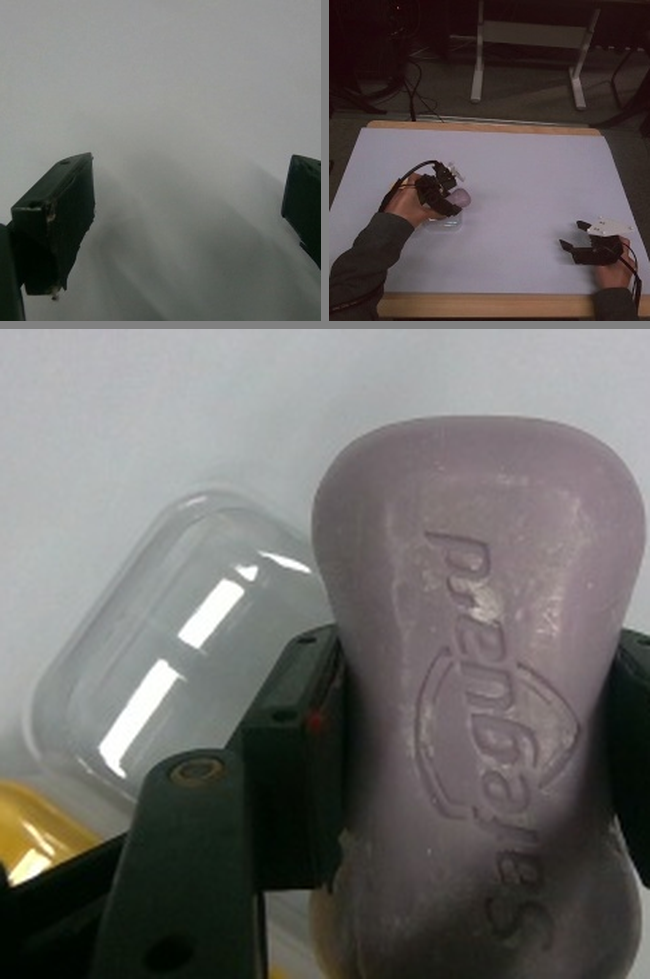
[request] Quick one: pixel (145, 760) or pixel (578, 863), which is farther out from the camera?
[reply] pixel (145, 760)
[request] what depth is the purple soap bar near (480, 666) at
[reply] around 2.7in
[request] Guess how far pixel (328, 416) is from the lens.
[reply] around 7.4in
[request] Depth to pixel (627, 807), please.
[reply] around 2.9in
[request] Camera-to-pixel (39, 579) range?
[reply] around 7.7in
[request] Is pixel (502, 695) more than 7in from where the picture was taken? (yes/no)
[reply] no
